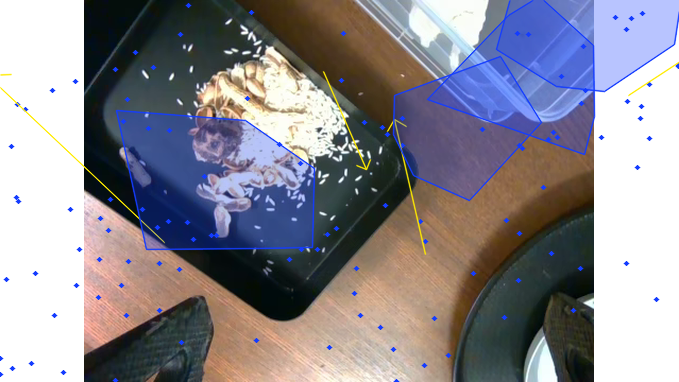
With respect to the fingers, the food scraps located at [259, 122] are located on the left.
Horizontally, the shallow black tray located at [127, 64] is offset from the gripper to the left.
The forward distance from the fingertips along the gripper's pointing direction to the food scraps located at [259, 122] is 22.0 cm.
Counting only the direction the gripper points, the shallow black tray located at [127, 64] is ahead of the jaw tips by 23.2 cm.
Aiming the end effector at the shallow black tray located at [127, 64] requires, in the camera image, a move up.
